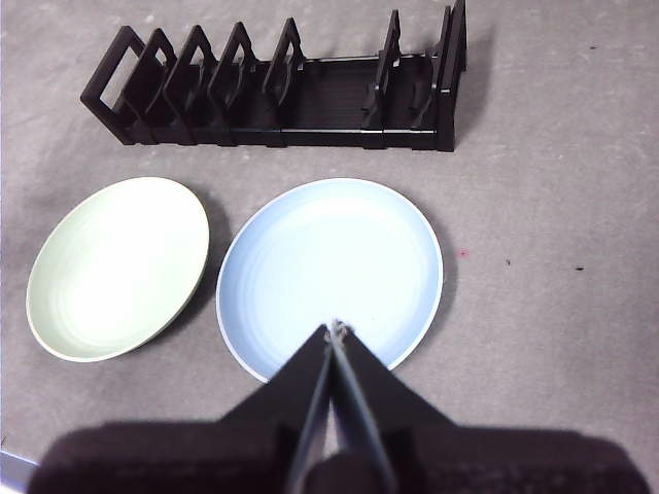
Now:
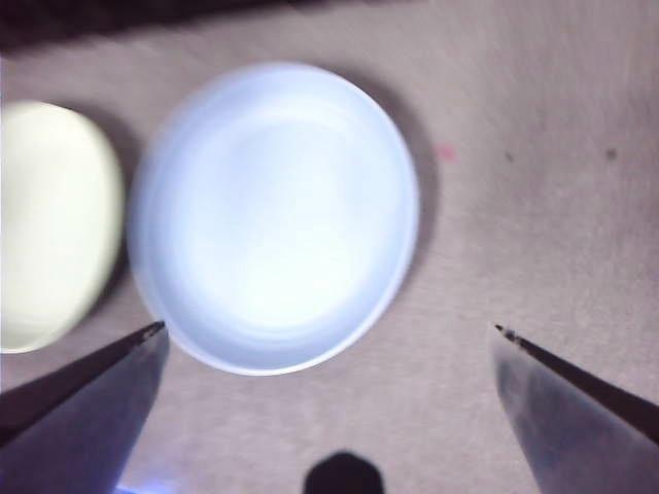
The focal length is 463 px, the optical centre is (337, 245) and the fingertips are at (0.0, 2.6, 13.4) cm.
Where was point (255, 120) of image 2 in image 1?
[325, 213]
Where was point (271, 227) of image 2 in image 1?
[326, 286]
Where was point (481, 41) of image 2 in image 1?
[492, 188]
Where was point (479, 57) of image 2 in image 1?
[490, 197]
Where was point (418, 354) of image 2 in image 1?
[432, 399]
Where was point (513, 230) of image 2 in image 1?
[510, 311]
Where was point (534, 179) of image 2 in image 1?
[527, 279]
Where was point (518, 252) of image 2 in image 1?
[511, 329]
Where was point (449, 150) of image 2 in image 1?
[464, 251]
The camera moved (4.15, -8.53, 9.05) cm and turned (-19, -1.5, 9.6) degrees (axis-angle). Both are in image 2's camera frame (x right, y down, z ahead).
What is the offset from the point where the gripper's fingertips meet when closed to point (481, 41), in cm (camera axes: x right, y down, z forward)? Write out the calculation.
Same point in image 1: (492, 188)
Lens distortion: small
Without the rotation = (492, 188) rotated by (19, 1.5, -9.6) degrees = (497, -13)
Parallax in y = -13 − 41 = -54 px
Pixels from centre = -13 − 245 = -258 px
Depth = (focal length × move down − pixels from centre × move ahead) / parallax = (463 × (-8.53) − (-258) × 9.05) / (-54) = (-3949.39 − (-2334.9)) / (-54) = -1614.49 / (-54) = 29.9 cm
Right of the camera ≈ 9.2 cm
Down from the camera ≈ -13.1 cm
Offset = (right, down, depth) − fingertips = (9.2, -13.1, 29.9) − (0.0, 2.6, 13.4) = (9.2, -15.7, 16.5) cm
Between the fingers? no
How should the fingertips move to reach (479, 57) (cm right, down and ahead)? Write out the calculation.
Same point in image 1: (490, 197)
Lens distortion: small
Without the rotation = (490, 197) rotated by (19, 1.5, -9.6) degrees = (496, -1)
Parallax in y = -1 − 57 = -58 px
Pixels from centre = -1 − 245 = -246 px
Depth = (focal length × move down − pixels from centre × move ahead) / parallax = (463 × (-8.53) − (-246) × 9.05) / (-58) = (-3949.39 − (-2226.3)) / (-58) = -1723.09 / (-58) = 29.7 cm
Right of the camera = (x − centre x) × depth / focal length = (479 − 337) × 29.7 / 463 = 9.1 cm
Down from the camera = (y − centre y) × depth / focal length = (57 − 245) × 29.7 / 463 = -12.1 cm
Offset = (right, down, depth) − fingertips = (9.1, -12.1, 29.7) − (0.0, 2.6, 13.4) = (9.1, -14.7, 16.3) cm
Between the fingers? no
